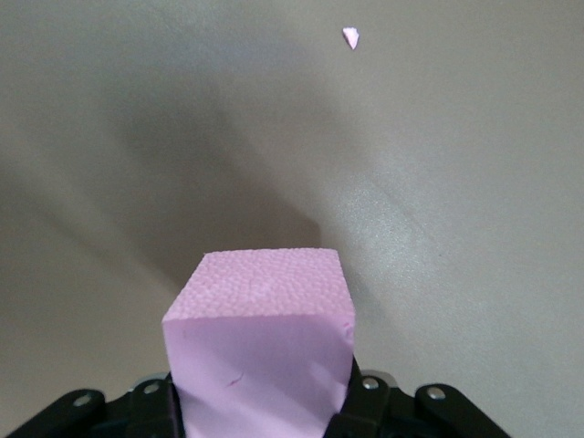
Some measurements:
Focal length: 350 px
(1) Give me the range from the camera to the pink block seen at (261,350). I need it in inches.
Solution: 4.2 in.
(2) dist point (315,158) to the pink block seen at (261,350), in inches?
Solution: 4.3 in.
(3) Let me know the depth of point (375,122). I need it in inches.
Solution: 7.1 in.
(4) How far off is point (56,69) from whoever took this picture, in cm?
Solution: 18.3 cm.
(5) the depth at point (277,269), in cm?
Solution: 13.9 cm.
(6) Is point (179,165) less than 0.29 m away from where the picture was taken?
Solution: Yes.
